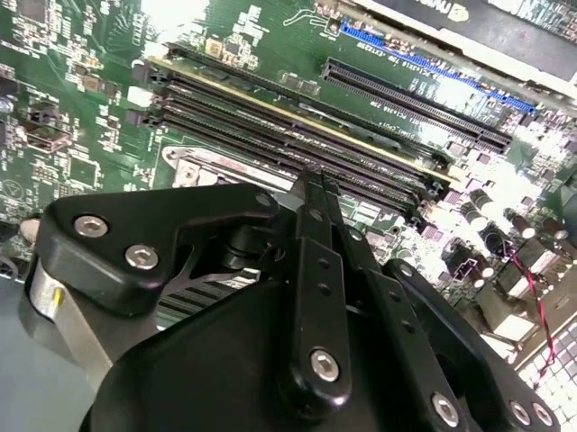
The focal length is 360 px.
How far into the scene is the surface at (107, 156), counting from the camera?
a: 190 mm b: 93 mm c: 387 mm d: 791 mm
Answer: a
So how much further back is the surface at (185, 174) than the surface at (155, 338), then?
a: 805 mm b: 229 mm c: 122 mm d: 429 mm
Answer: c
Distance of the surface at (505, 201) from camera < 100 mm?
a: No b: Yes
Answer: a
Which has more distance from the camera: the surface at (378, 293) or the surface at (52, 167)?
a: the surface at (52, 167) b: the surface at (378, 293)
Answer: a
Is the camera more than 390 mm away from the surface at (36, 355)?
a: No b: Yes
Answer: a
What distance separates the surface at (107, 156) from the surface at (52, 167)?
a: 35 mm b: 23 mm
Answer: a
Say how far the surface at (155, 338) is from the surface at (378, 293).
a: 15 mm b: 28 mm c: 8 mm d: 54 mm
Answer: d
